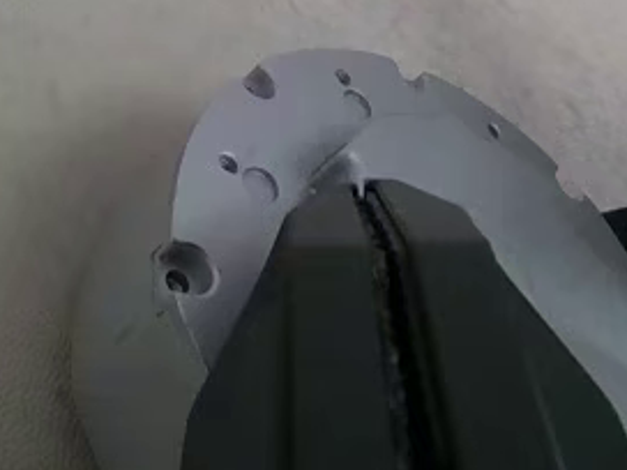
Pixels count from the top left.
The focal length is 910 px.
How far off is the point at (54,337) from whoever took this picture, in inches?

4.9

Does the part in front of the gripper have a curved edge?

Yes, its outer edge is curved.

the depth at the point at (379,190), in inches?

4.0

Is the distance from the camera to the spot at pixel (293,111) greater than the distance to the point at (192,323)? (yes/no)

yes

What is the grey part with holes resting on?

A pale, plain surface

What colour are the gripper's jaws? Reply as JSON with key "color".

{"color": "black"}

